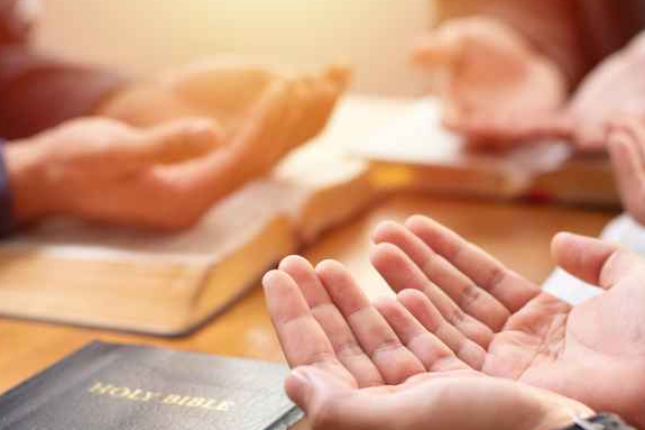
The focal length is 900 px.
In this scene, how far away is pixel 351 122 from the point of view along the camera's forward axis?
1.45 m

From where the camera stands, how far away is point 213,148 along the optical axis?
3.14 ft

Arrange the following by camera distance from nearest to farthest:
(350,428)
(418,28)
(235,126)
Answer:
(350,428)
(235,126)
(418,28)

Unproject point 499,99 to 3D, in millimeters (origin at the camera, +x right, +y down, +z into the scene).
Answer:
(264, -172, 1340)

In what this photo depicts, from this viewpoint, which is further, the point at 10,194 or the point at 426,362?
the point at 10,194

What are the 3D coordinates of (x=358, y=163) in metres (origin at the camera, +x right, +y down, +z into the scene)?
(0.05, -0.07, 1.21)

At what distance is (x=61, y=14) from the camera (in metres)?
2.12

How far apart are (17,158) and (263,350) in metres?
0.37

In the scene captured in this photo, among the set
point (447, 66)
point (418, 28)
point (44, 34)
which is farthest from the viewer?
point (44, 34)

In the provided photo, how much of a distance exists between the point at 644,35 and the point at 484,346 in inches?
33.2

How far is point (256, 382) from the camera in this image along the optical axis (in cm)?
65

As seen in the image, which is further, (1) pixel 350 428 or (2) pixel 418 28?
(2) pixel 418 28

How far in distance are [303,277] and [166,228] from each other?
1.29ft

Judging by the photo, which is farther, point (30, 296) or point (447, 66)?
point (447, 66)

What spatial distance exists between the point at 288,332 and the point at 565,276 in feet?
1.16

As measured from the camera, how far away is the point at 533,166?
1.20 meters

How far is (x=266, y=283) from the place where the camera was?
570mm

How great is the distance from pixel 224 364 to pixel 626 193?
454 mm

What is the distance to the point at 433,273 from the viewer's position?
68 centimetres

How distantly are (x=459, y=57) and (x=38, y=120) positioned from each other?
59cm

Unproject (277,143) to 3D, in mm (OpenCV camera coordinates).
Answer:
(-51, -82, 1025)

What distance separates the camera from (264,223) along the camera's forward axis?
977 millimetres

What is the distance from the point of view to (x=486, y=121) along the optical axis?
47.2 inches
